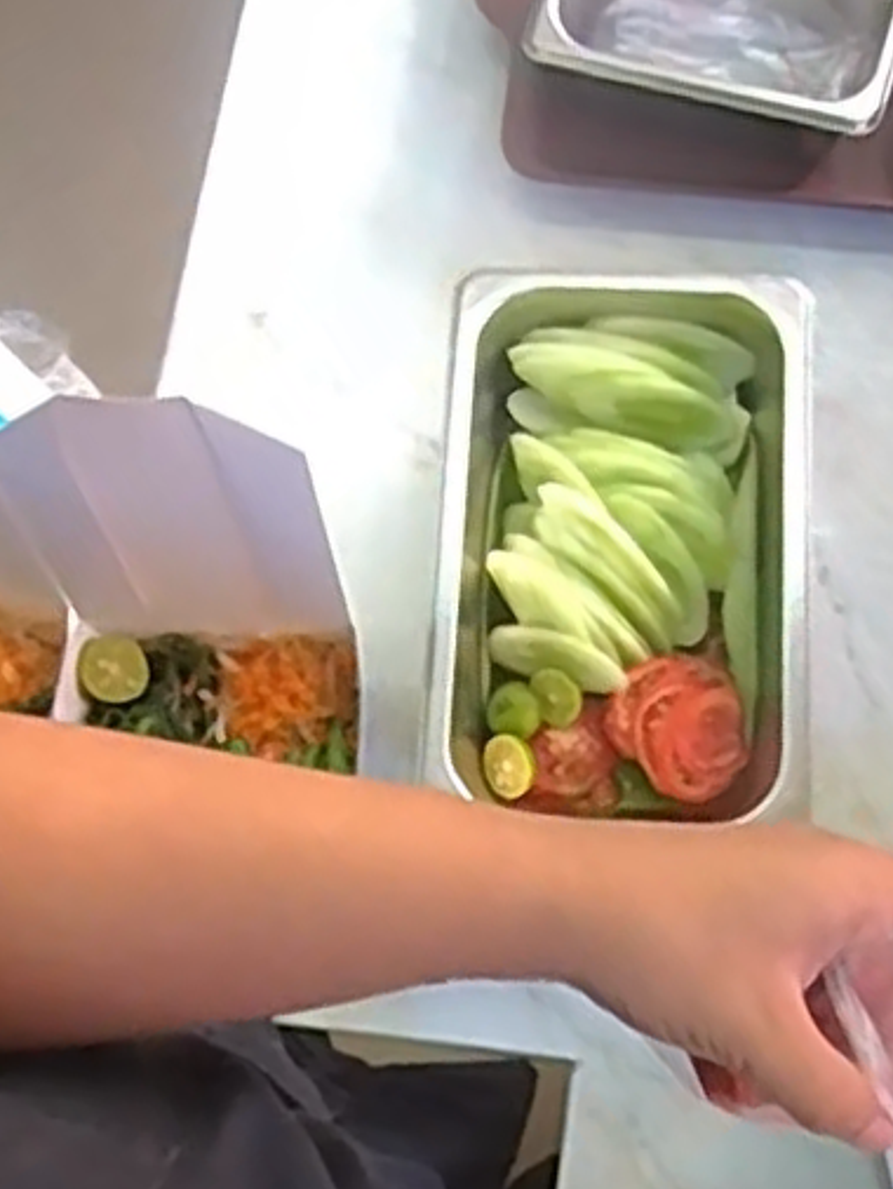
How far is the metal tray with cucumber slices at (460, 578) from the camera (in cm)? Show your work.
Opposite edges: (701, 275), (705, 822)
Physical size ≈ 24.5 cm
Size in the image = √((705 − 701)² + (822 − 275)²) = 547 px
Focal length ≈ 1380 px
Depth = focal length × physical size ÷ size in the image = 1380 × 24.5 ÷ 547 = 61.8 cm
